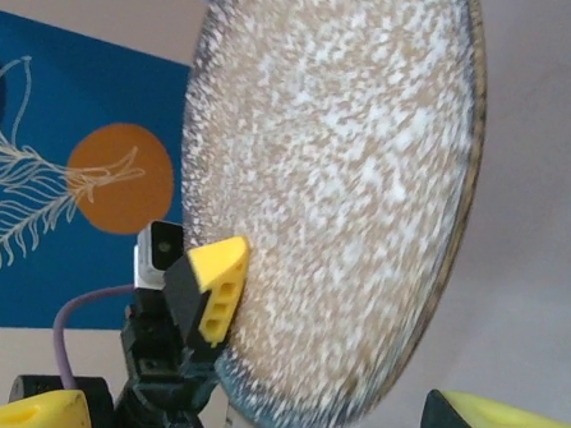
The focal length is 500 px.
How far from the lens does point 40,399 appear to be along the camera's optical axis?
0.272 feet

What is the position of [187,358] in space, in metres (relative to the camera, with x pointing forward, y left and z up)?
(0.290, 0.058, -0.085)

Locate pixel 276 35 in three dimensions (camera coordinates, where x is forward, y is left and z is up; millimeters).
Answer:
(275, 5, 96)

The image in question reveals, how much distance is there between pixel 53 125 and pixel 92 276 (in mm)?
218

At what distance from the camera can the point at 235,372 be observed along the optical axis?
280 mm

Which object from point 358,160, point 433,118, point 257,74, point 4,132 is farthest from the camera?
point 4,132

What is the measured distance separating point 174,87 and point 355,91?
0.598 meters

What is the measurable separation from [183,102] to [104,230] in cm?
22.8

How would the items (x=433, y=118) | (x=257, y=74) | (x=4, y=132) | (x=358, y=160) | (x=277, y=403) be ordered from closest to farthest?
(x=433, y=118) < (x=358, y=160) < (x=277, y=403) < (x=257, y=74) < (x=4, y=132)

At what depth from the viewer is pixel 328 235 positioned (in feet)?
0.733

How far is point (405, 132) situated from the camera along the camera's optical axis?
0.181 m

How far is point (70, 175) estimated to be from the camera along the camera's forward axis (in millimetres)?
684

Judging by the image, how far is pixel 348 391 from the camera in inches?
7.37

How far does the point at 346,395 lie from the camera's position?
0.614 ft

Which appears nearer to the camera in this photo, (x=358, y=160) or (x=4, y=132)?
(x=358, y=160)

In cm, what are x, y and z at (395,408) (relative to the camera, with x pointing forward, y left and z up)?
(55.3, -12.1, -21.4)

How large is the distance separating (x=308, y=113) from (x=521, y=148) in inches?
12.20

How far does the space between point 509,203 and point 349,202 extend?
0.324 m

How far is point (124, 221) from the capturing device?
72.9cm

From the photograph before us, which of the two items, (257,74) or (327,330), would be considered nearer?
(327,330)

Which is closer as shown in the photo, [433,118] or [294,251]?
[433,118]

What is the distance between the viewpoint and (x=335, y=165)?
8.79 inches

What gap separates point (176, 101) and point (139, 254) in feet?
1.475
